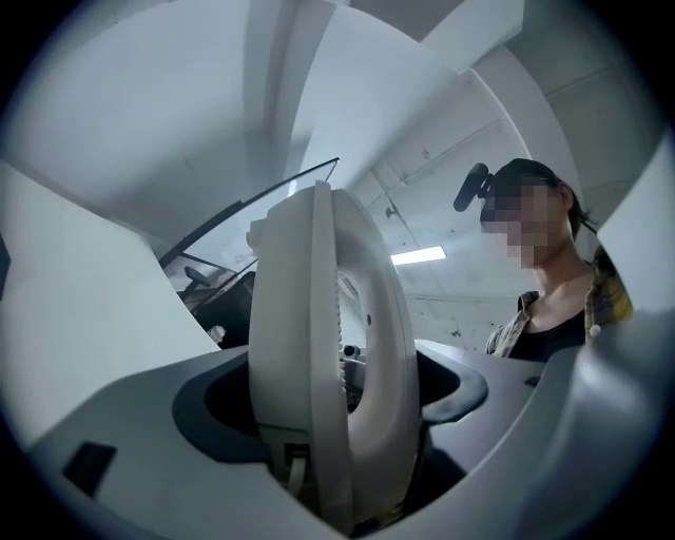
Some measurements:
(1) The telephone located at (306,347) is it farther from camera than the spot at (231,142)? Write 1 for yes and 0 for no.
Solution: 0
(2) Please compare the spot at (397,191) and the spot at (445,211) and say which is nearer to the camera.
Solution: It looks like the spot at (445,211) is nearer.
(3) Give me the depth of the spot at (417,300).
Solution: 3.45 meters or so.
(4) Find which of the spot at (449,283) and the spot at (353,174) lies farther from the camera.
Solution: The spot at (449,283) lies farther out.
(5) what's the real distance the spot at (231,142) to the telephone located at (306,347)
Solution: 0.86 meters or so.
(6) Please report the distance between the lens and the spot at (416,185).
Solution: 1.81 meters.
(7) Tell me how far it is between the spot at (353,174) and the spot at (417,300).
Solution: Straight line: 3.02 meters.
(8) Quick check: how far is the spot at (416,185) from the spot at (449,283)?
Solution: Close to 1.79 meters.
